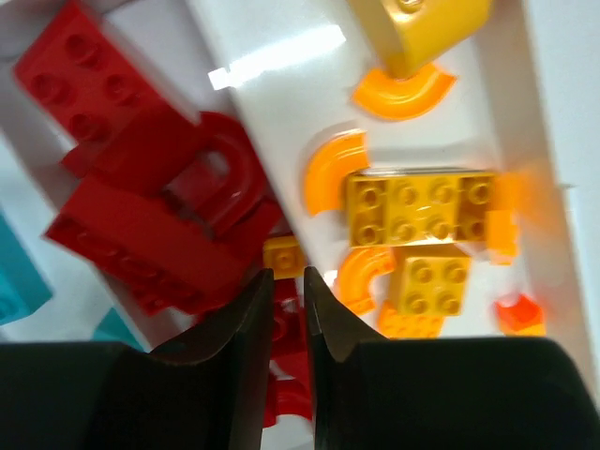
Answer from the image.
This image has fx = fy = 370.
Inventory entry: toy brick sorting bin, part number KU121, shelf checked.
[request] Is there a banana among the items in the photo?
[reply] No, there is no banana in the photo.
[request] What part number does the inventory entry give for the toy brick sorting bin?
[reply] The part number given is KU121.
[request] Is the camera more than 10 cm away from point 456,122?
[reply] Yes.
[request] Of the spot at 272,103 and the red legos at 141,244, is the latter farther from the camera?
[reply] No.
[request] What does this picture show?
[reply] It shows a dark gripper over white containers of toy building bricks, with red pieces on the left, yellow and orange ones on the right, and some teal pieces at the left edge.
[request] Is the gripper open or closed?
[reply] The gripper is closed, or very nearly so, with its fingertips close together.
